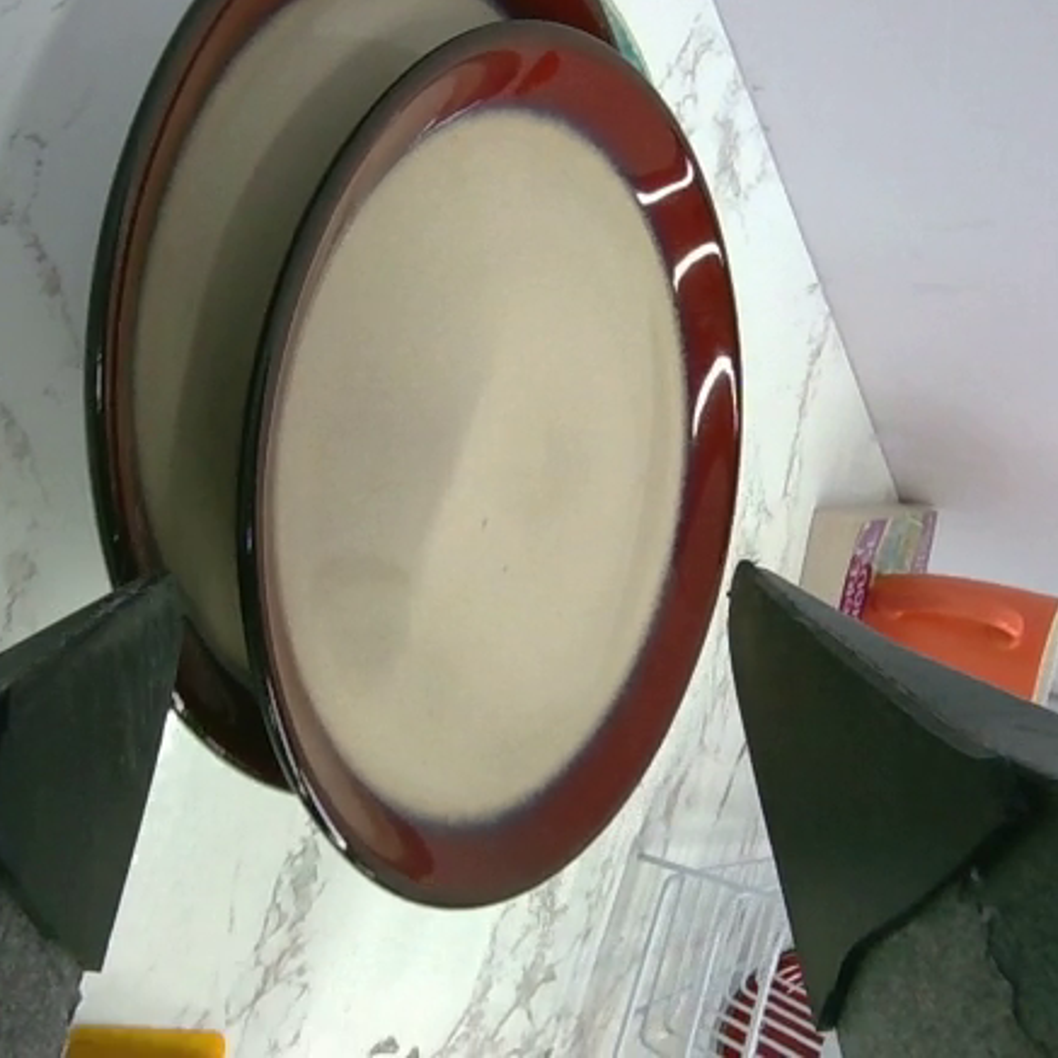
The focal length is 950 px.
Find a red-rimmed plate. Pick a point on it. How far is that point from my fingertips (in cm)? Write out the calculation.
Where the fingertips would meet: at (451, 599), depth ≈ 14.9 cm
Red-rimmed plate: at (364, 526), depth ≈ 19.1 cm
Forward = object depth − fingertip depth = 19.1 − 14.9 = 4.2 cm
Right of the fingertips ≈ -1.8 cm
Down from the fingertips ≈ -0.9 cm
Distance = √(forward² + right² + down²) = √(4.2² + (-1.8)² + (-0.9)²) = 4.7 cm
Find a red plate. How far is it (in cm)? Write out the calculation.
Location: (541, 66)
Edge pixels: (445, 905), (537, 24)
Size in the image = √((537 − 445)² + (905 − 24)²) = 886 px
Physical size ≈ 18.7 cm
Depth = focal length × physical size / size in the image = 950 × 18.7 / 886 = 20.1 cm
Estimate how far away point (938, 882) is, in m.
0.084
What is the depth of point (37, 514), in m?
0.193
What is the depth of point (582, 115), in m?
0.225
